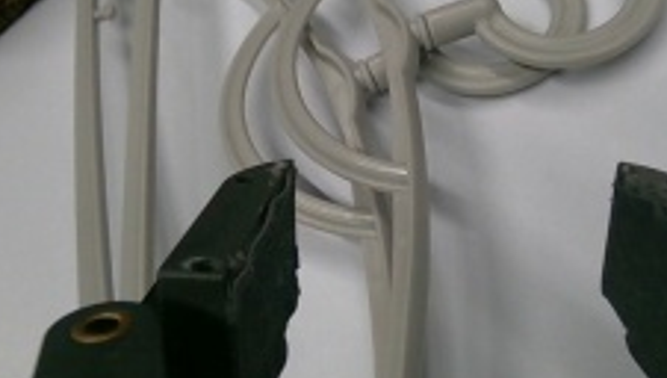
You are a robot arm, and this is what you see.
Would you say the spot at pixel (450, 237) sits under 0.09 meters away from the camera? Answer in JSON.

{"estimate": false}

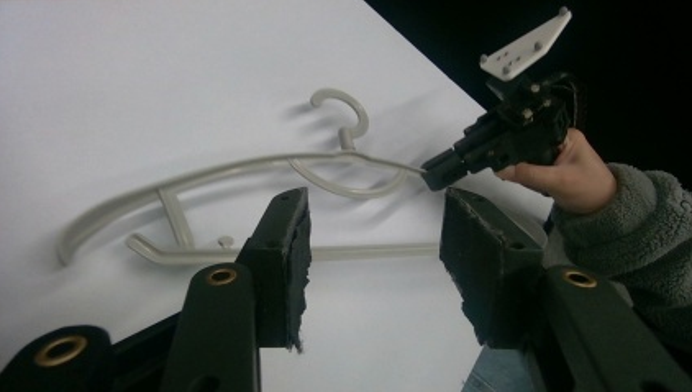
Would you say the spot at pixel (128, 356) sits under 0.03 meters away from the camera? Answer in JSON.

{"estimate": false}

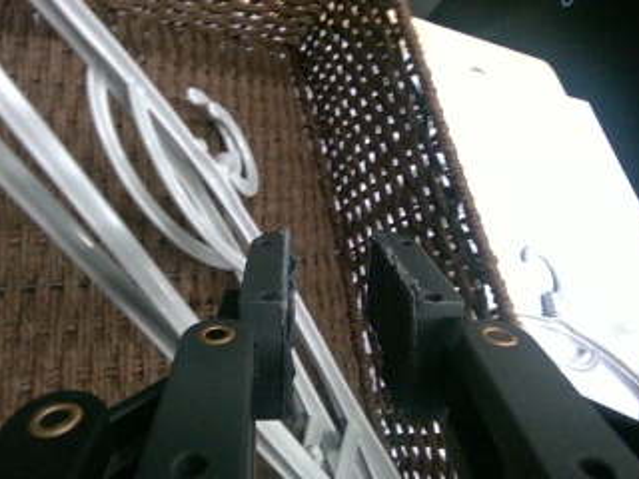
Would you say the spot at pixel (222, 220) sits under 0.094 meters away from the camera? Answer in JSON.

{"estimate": false}

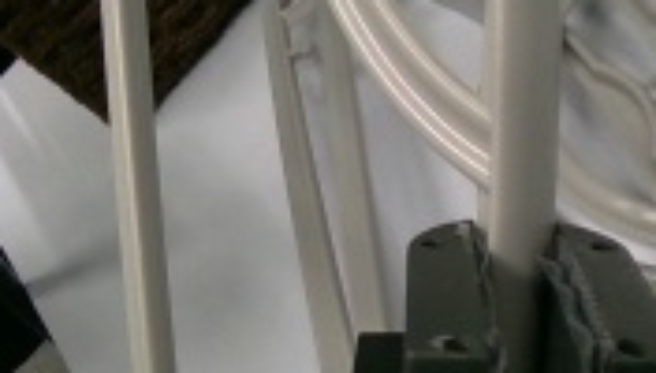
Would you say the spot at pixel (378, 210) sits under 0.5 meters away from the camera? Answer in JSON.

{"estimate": true}

